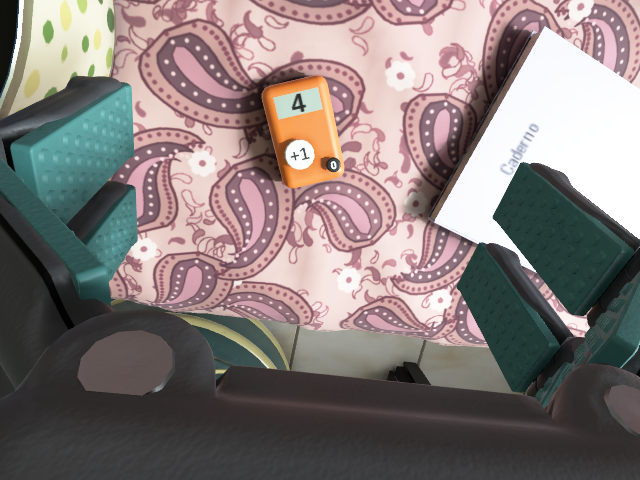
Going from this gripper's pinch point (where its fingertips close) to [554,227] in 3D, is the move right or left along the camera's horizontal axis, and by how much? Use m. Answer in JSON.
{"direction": "right", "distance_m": 0.061}

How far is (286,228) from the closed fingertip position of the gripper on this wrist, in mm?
187

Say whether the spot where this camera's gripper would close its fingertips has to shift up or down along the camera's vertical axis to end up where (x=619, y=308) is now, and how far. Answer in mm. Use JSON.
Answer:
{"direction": "down", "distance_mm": 24}

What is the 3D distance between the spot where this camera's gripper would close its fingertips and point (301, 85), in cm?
16.3

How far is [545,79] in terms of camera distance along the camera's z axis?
285 mm

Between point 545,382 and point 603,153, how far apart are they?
27.7 cm

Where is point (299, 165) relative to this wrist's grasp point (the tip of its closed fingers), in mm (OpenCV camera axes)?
(-14, -38, 146)

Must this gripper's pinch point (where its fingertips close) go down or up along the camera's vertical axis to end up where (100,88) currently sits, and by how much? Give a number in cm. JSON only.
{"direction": "up", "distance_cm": 2.4}

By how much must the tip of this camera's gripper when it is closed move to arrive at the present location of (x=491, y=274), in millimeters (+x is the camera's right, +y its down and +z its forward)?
(54, 23, 1)

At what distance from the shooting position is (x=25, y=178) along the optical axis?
0.072 meters

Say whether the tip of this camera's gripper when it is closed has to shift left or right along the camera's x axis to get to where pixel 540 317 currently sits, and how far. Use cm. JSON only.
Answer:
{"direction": "right", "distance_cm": 6.0}

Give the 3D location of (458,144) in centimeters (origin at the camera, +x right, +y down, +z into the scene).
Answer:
(10.4, -7.1, 30.5)

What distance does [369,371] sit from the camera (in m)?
1.061

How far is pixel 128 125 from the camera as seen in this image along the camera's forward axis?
0.354 ft

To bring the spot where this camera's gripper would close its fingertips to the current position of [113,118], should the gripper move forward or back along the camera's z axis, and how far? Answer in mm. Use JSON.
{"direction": "back", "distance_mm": 31}

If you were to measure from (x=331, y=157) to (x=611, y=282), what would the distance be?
20.3 centimetres

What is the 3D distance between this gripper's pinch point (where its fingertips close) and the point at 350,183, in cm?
18.3

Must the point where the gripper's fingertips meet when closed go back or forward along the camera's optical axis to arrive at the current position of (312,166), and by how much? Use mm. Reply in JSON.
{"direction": "forward", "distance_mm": 152}

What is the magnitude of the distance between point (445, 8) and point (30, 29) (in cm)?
24.5

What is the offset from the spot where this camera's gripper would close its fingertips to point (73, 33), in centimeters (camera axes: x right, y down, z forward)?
(-12.4, -9.2, 7.6)
